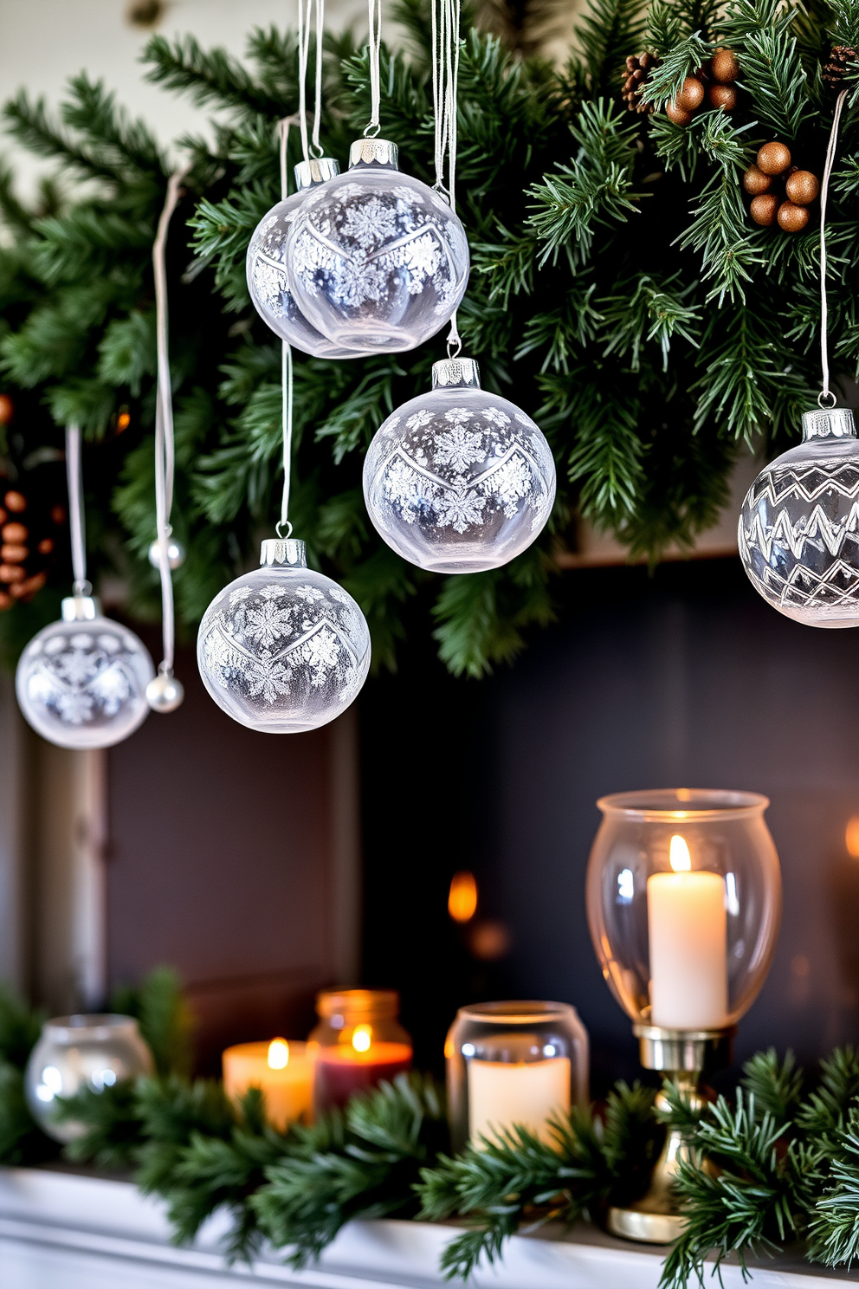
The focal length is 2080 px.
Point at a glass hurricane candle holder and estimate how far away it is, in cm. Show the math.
Position in the image: (681, 942)
Edges: (661, 1240), (692, 792)
Apparent size = sqrt((692 - 661)**2 + (1240 - 792)**2) = 449 px
Physical size ~ 23.8 cm
Distance from the camera = focal length * physical size / apparent size = 2080 * 23.8 / 449 = 110.3 cm
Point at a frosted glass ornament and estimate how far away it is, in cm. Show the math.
Position in the image: (459, 475)
Edges: (454, 359), (464, 570)
Apparent size = sqrt((464 - 454)**2 + (570 - 359)**2) = 211 px
Physical size ~ 8.8 cm
Distance from the camera = focal length * physical size / apparent size = 2080 * 8.8 / 211 = 86.7 cm
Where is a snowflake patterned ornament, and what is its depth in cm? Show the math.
Position in the image: (377, 255)
Edges: (361, 139), (389, 351)
Apparent size = sqrt((389 - 361)**2 + (351 - 139)**2) = 214 px
Physical size ~ 8.7 cm
Distance from the camera = focal length * physical size / apparent size = 2080 * 8.7 / 214 = 84.6 cm
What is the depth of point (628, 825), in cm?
111.6
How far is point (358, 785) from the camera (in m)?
1.40
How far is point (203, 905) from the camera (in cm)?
142.9
